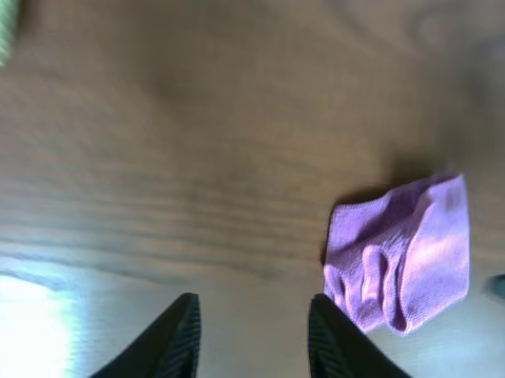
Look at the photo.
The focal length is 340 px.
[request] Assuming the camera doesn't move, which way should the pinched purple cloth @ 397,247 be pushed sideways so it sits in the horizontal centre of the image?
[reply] left
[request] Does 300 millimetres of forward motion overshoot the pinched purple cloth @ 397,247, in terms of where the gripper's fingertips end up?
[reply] Yep.
